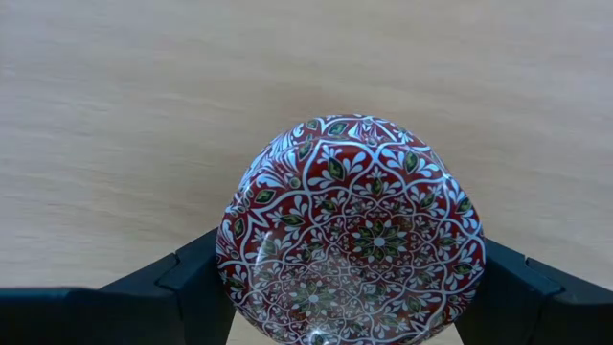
Can you tell how far the round red-and-white patterned cup at [351, 230] is from the camera (millimeters)? Roughly is fine. Don't use digits.

seventy millimetres

